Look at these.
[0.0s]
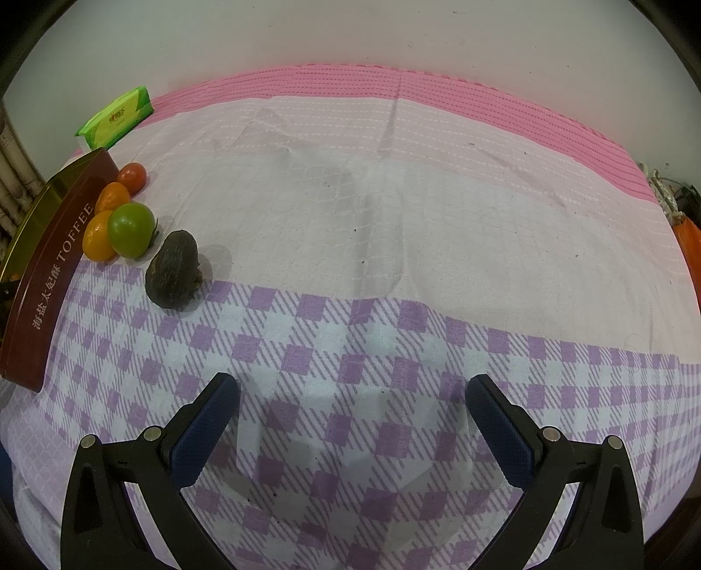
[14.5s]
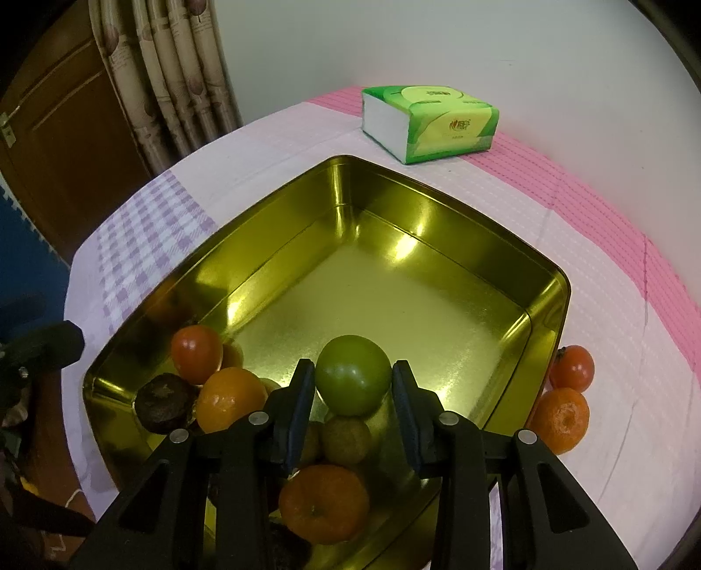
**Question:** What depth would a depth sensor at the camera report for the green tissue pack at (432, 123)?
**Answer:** 20.9 cm.

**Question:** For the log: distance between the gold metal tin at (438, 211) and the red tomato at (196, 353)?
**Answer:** 16.3 cm.

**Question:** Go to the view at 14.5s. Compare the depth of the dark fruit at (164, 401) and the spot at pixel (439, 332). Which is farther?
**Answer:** The spot at pixel (439, 332).

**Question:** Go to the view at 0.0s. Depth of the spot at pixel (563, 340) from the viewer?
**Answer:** 11.8 cm.

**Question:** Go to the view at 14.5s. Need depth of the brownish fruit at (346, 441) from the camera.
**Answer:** 10.6 cm.

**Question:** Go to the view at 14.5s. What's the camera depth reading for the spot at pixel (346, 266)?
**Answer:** 17.7 cm.

